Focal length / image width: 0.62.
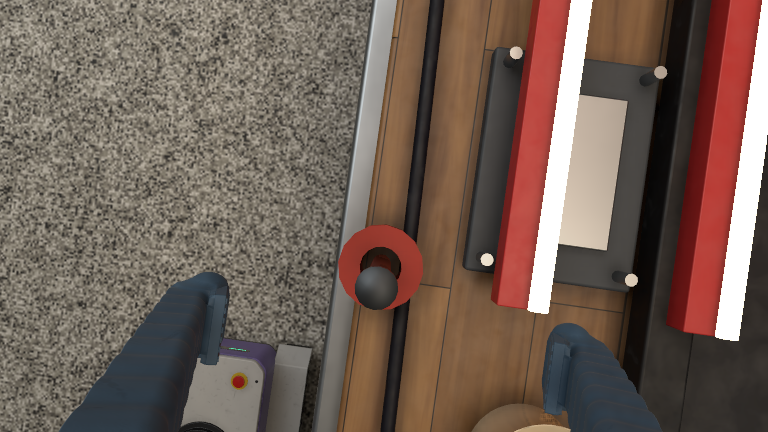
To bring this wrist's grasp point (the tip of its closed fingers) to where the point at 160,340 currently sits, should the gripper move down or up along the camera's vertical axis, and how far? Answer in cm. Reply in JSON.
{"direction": "up", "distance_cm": 2.9}

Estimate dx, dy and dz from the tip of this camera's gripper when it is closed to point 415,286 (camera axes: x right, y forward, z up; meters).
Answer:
(0.040, 0.320, -0.017)

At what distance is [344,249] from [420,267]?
100 millimetres

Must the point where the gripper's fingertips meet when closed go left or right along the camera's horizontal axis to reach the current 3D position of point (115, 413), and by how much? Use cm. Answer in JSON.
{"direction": "left", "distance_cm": 6.3}

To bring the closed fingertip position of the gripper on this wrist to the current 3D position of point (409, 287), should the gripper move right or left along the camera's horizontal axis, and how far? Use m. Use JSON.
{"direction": "right", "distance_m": 0.032}

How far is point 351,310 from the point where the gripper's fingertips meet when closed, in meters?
0.429

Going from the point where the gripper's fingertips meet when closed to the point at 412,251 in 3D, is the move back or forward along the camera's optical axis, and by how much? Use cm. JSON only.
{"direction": "forward", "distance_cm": 32.0}

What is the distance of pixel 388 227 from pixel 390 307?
0.103 meters

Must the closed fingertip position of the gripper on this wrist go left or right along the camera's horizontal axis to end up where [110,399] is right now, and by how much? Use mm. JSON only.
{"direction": "left", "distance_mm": 70}

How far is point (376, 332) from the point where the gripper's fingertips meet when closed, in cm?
38.1

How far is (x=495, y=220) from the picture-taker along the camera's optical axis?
24.89 inches

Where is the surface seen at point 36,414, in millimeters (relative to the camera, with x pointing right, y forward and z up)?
(-1146, 1581, -655)

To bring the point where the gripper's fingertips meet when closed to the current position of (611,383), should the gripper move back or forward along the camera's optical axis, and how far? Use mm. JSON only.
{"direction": "back", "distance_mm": 96}

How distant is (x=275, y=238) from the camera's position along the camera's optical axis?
157.0 centimetres

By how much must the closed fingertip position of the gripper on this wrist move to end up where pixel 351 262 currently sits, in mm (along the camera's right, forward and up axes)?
(-43, 321, 14)

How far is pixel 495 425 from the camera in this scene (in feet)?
2.027

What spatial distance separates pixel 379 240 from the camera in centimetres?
61.4

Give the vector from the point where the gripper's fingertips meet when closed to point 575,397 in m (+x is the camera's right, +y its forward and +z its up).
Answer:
(0.083, -0.086, -0.006)

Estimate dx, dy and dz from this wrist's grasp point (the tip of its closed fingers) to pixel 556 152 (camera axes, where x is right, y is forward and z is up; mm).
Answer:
(198, 259, 147)
